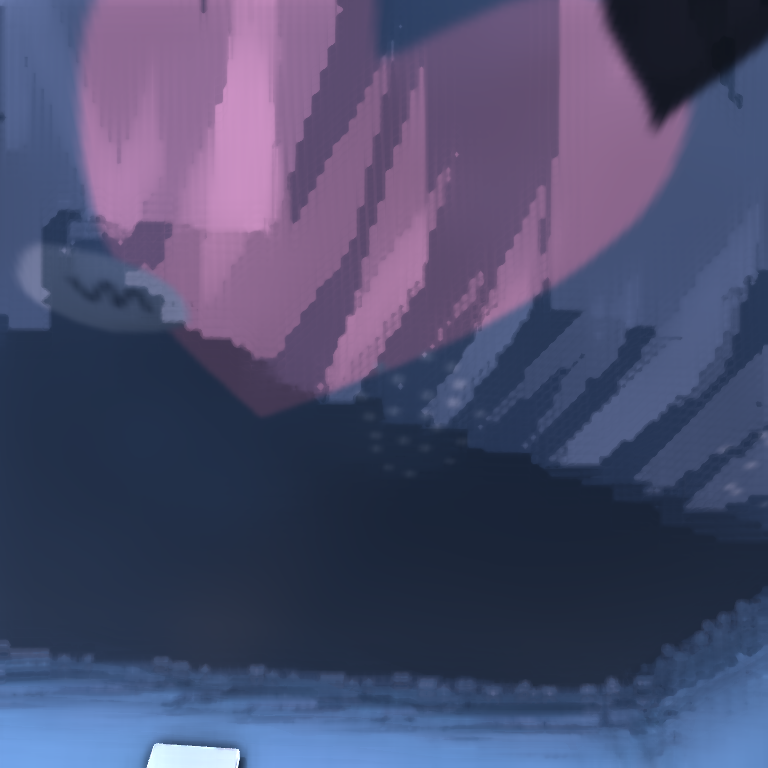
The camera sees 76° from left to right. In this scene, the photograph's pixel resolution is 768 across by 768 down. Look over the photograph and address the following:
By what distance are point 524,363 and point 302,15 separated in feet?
0.419

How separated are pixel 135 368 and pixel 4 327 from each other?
4.6 centimetres

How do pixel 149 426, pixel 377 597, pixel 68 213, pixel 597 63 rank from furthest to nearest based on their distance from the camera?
pixel 377 597 → pixel 149 426 → pixel 68 213 → pixel 597 63

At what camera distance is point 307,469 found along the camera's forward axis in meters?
0.225

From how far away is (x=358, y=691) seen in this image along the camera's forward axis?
1.240 feet

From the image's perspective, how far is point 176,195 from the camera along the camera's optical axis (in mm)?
149

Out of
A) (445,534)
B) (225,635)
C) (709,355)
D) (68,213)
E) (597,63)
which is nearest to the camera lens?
(597,63)

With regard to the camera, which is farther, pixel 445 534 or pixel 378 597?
pixel 378 597

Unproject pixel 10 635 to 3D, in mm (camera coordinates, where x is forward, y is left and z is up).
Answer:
(336, 257, -173)

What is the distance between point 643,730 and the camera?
374mm

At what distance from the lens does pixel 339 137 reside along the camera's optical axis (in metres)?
0.138

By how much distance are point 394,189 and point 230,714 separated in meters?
0.403

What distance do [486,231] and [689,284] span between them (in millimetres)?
72

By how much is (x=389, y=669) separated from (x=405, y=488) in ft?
0.678

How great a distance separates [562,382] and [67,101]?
0.598 feet

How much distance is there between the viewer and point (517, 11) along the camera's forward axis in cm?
11.9

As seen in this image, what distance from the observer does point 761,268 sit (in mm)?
160

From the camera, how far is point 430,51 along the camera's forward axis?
0.125 m

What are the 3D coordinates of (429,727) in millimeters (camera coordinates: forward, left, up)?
(387, -36, -272)

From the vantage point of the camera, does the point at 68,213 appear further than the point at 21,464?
No

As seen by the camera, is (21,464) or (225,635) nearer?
(21,464)

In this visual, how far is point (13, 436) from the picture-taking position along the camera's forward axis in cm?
21.3

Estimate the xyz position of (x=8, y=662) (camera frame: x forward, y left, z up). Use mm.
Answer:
(356, 273, -202)
